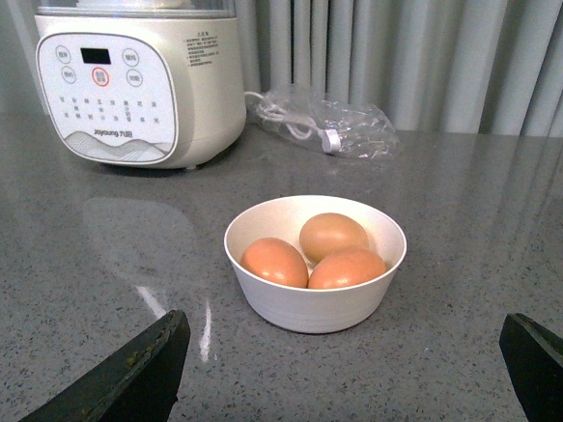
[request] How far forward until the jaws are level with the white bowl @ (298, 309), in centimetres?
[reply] In the gripper's forward direction, the gap from the tips to the white bowl @ (298, 309) measures 9.2 centimetres.
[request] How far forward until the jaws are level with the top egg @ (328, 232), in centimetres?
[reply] In the gripper's forward direction, the gap from the tips to the top egg @ (328, 232) measures 16.1 centimetres.
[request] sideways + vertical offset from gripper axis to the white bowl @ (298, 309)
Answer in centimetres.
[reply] To center the white bowl @ (298, 309) on the tool axis, the gripper moves 1.3 centimetres left and 7.5 centimetres down.
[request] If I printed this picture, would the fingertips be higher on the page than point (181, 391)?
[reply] Yes.
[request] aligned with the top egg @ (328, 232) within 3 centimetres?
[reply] no
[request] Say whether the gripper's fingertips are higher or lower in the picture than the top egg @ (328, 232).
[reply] In the picture, the gripper's fingertips appear lower than the top egg @ (328, 232).
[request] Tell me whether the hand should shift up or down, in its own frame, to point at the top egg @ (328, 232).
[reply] For pointing at the top egg @ (328, 232), the required vertical shift in the gripper frame is down.
